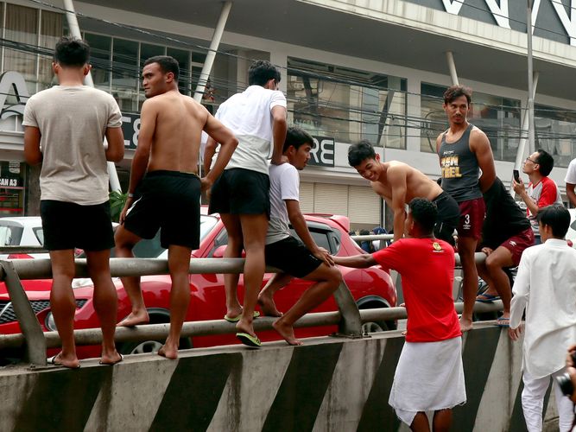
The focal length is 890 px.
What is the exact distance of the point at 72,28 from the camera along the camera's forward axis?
2390 cm

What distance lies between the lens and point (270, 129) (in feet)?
20.2

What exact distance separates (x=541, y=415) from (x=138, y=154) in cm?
340

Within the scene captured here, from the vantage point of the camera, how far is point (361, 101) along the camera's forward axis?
33.7m

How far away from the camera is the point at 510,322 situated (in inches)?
259

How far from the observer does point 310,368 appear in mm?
5862

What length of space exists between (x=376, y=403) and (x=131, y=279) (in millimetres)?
1950

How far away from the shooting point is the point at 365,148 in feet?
21.9

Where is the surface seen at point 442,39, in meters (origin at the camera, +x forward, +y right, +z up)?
(32.04, 5.59, 6.38)

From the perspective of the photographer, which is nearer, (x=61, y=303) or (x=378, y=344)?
(x=61, y=303)

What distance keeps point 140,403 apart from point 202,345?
9.23 feet

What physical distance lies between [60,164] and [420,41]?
2874 cm

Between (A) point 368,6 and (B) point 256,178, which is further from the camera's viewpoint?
(A) point 368,6

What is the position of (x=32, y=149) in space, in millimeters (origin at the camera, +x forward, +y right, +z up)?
(4857, -1394, 365)

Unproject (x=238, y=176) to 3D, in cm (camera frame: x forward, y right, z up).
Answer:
(594, -33, 26)

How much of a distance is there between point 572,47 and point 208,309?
32240 millimetres

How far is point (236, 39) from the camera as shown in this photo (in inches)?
1193

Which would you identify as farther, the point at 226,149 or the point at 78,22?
the point at 78,22

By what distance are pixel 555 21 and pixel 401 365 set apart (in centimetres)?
3422

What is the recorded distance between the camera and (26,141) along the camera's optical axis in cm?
487

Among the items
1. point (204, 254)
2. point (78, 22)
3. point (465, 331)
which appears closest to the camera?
point (465, 331)

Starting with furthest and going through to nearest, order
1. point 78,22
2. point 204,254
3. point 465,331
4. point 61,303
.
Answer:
1. point 78,22
2. point 204,254
3. point 465,331
4. point 61,303

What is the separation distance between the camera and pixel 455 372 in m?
5.95
